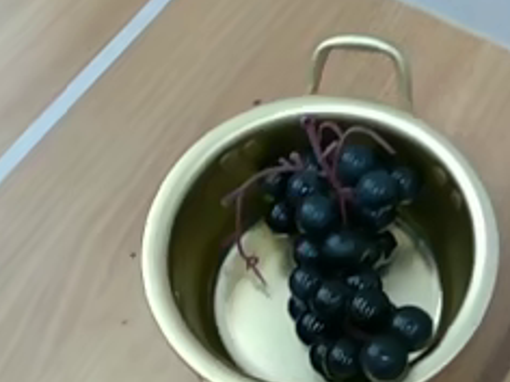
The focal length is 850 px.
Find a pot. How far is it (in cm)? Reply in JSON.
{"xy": [202, 260], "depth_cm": 43.7}
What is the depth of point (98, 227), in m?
0.481
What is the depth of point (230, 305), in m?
0.446
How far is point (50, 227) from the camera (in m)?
0.481
